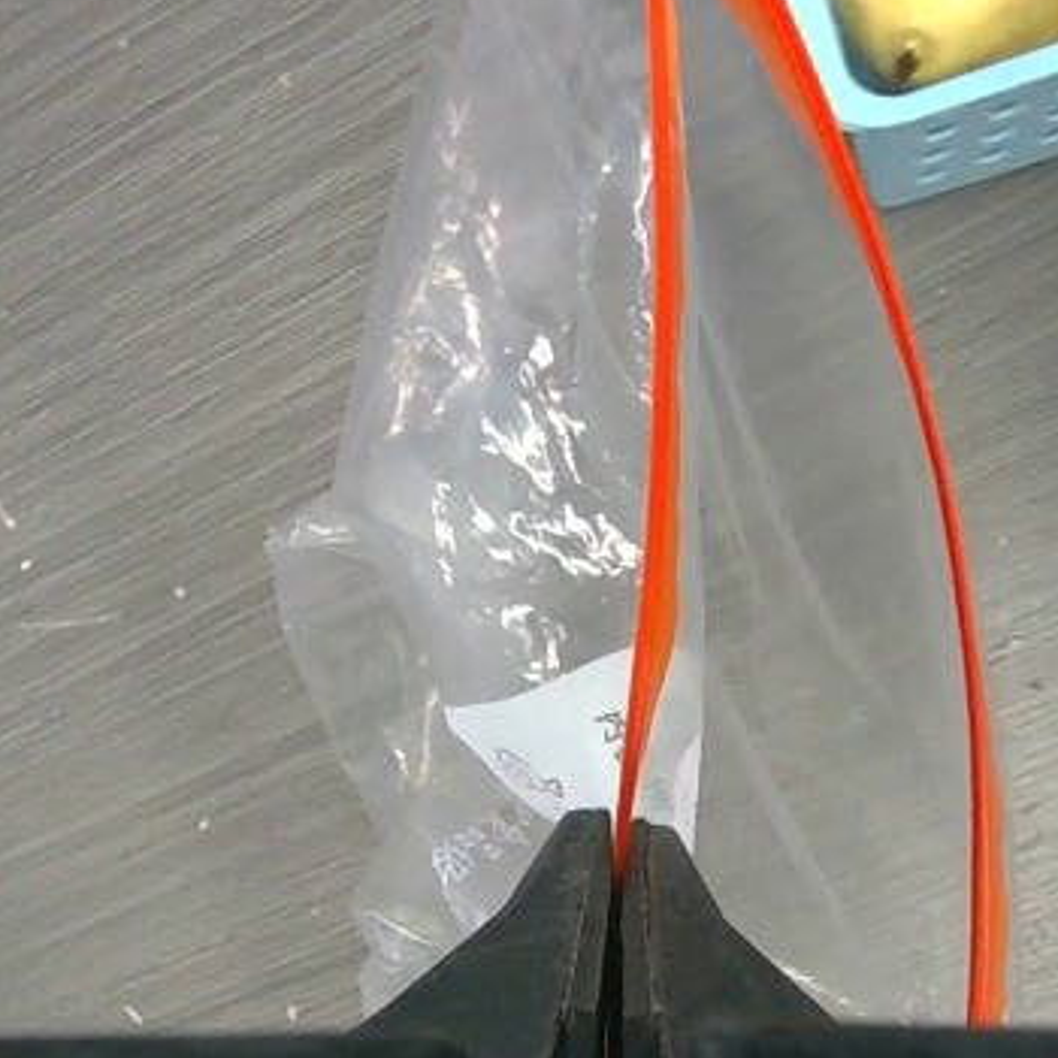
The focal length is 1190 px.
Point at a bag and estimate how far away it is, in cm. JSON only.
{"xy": [515, 672], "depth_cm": 27.7}
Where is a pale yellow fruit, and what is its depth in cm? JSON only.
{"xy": [917, 28], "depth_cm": 25.0}
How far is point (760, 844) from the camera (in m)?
0.337
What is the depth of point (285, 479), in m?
0.357
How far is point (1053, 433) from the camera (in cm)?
31.2
